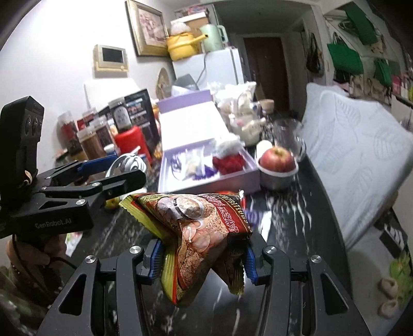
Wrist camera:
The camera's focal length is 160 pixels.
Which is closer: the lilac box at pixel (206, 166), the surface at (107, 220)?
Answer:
surface at (107, 220)
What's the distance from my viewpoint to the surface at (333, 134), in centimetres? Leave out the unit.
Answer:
38.6
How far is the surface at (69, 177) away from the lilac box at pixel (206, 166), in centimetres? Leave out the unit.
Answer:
36.7
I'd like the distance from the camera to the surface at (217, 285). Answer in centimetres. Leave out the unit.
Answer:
19.5
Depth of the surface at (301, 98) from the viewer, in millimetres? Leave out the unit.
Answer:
2546
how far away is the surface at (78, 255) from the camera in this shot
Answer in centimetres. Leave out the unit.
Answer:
26.3
